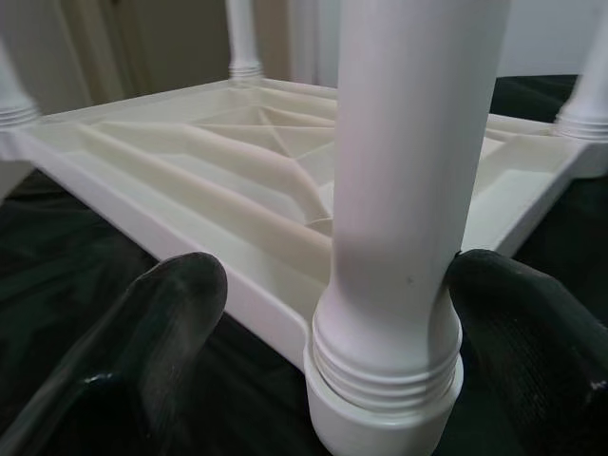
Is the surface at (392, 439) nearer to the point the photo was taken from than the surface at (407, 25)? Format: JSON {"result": false}
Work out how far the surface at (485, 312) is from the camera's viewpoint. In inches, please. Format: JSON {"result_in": 3.1}
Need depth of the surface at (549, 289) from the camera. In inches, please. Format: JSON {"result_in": 2.8}
